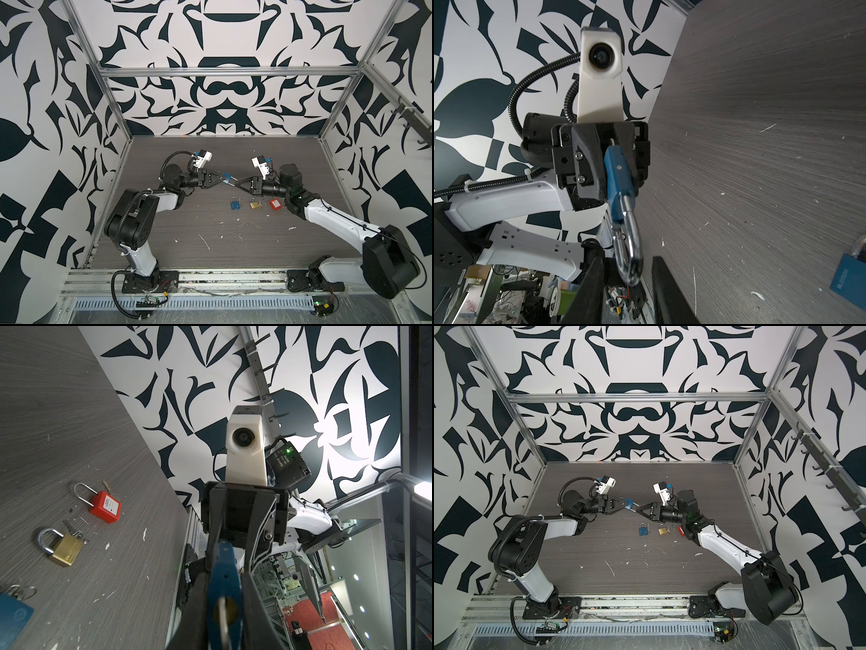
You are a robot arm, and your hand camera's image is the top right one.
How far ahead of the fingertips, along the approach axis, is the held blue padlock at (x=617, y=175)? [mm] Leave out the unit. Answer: 31
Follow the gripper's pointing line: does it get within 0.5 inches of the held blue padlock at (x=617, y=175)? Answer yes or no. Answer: no
